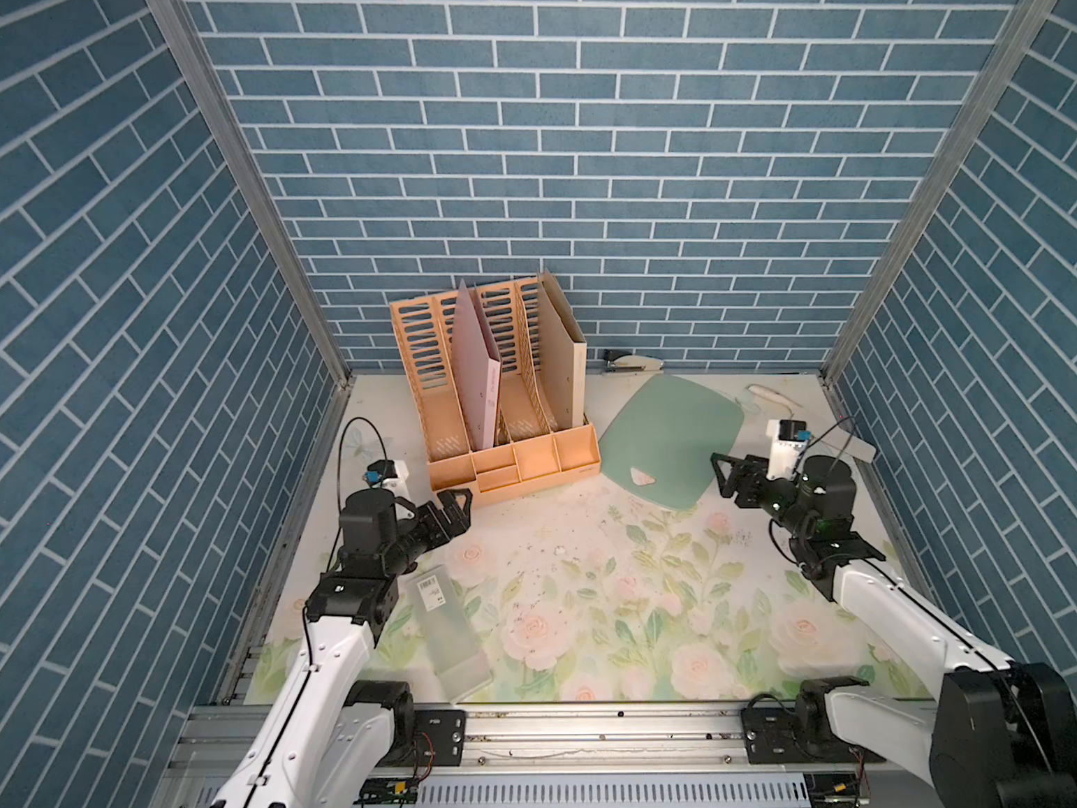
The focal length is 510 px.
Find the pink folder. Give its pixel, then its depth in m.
(478, 394), 0.922 m
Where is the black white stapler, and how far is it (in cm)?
(639, 364), 123.7 cm
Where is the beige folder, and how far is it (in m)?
(563, 373), 0.974 m
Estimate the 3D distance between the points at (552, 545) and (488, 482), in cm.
17.0
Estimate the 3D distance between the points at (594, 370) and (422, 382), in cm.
40.8
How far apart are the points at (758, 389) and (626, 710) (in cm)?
75.0
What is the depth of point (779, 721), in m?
0.76
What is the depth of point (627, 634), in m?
0.85
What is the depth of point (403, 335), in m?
1.02
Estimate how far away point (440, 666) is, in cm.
81.0
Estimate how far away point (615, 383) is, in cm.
122.4
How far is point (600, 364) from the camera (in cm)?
125.6
